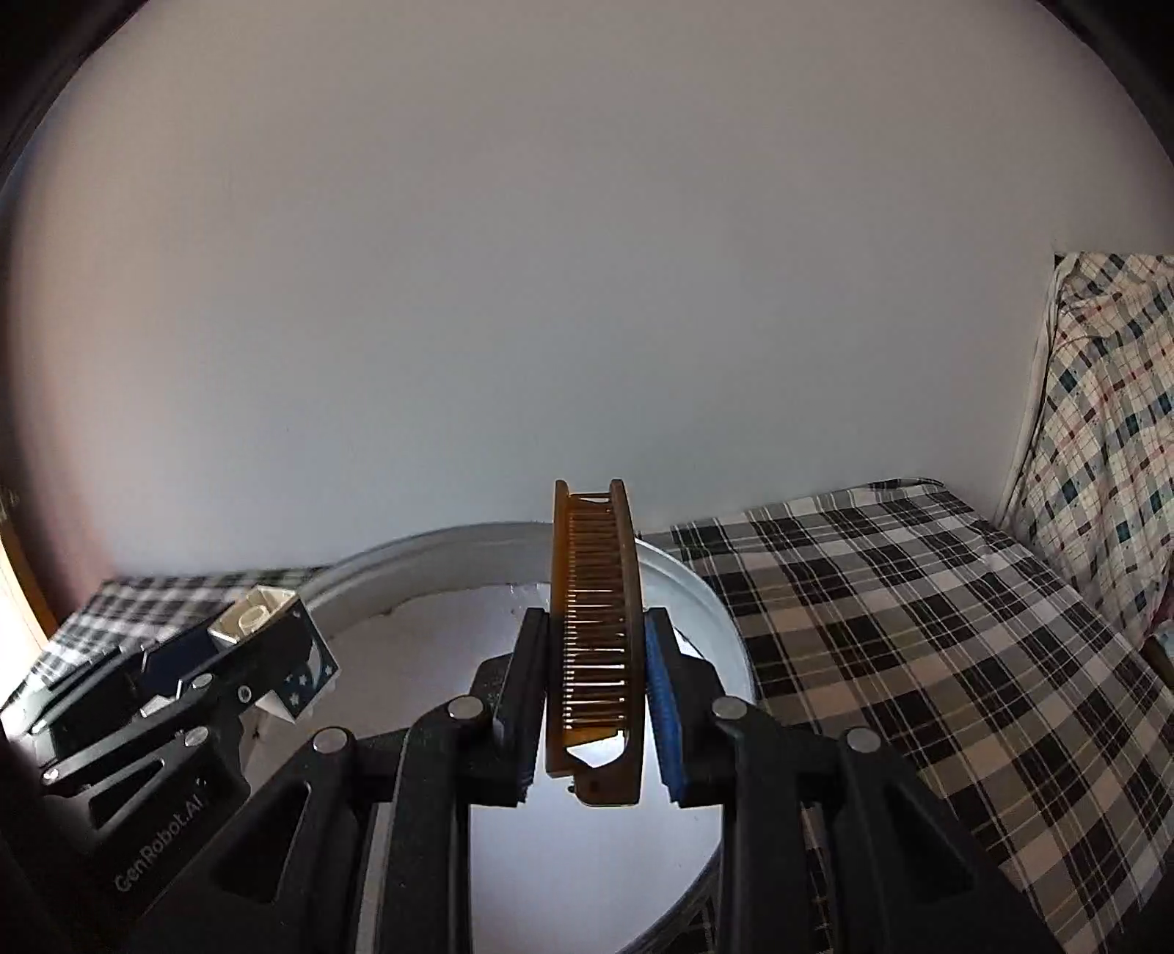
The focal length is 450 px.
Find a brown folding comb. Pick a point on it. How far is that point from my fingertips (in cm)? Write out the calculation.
Where the fingertips would meet: pixel (594, 629), depth ≈ 12.9 cm
Brown folding comb: pixel (596, 607), depth ≈ 11.8 cm
Forward = object depth - fingertip depth = 11.8 - 12.9 = -1.1 cm
Right of the fingertips ≈ 0.1 cm
Down from the fingertips ≈ -0.9 cm
Distance = √(forward² + right² + down²) = √((-1.1)² + 0.1² + (-0.9)²) = 1.4 cm
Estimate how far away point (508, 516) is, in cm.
38.1
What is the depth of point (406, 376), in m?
0.326
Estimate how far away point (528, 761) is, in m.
0.075
